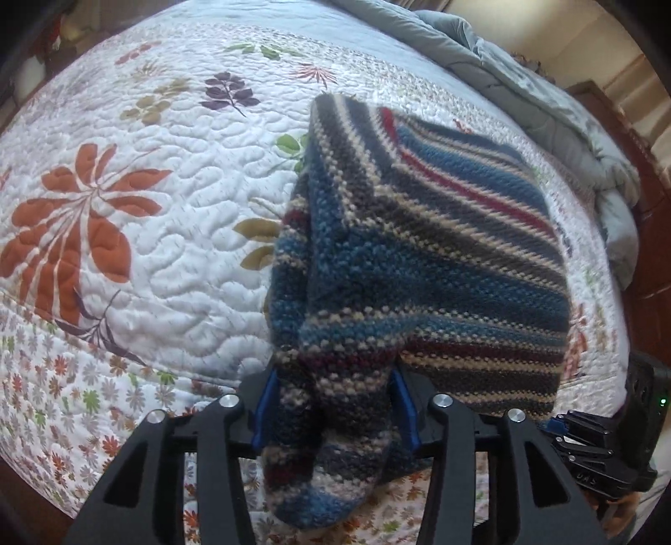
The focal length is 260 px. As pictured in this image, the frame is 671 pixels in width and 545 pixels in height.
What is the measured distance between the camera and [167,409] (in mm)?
110

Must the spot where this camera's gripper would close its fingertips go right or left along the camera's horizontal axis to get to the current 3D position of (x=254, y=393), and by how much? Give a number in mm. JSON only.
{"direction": "left", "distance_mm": 28}

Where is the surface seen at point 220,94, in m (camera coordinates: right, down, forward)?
(-0.120, -0.201, 0.196)

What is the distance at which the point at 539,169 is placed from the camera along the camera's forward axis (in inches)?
17.59

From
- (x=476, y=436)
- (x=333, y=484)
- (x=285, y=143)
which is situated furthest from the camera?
(x=285, y=143)

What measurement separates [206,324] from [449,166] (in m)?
0.192

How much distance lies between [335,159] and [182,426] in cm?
13.0

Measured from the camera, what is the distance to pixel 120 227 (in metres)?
0.123

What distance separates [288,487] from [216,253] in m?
0.136

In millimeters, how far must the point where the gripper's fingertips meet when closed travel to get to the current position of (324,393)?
38

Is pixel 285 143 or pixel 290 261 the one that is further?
pixel 285 143

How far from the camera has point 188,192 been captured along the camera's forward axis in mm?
150

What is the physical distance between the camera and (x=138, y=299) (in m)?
0.119

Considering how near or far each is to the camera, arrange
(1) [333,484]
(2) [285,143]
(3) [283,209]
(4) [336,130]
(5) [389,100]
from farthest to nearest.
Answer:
1. (5) [389,100]
2. (2) [285,143]
3. (3) [283,209]
4. (4) [336,130]
5. (1) [333,484]

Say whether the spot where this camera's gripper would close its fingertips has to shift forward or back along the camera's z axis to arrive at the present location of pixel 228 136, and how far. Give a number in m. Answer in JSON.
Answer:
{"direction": "forward", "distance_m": 0.050}

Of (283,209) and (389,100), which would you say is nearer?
(283,209)

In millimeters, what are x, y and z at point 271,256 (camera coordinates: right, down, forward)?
(-40, -18, 159)

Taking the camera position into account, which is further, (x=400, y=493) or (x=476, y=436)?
(x=400, y=493)

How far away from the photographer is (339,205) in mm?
107

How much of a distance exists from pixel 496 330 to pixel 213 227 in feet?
0.636

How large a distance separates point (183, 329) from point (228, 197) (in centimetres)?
9.3

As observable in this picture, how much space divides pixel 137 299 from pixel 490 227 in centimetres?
22.6

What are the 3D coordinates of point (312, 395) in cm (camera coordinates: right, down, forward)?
(-0.9, 4.5, 9.8)

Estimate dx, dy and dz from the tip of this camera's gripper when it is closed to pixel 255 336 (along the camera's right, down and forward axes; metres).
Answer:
(-0.046, -0.005, 0.011)

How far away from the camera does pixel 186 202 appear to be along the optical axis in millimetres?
148

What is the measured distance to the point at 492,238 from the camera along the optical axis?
146 mm

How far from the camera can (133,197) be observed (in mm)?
131
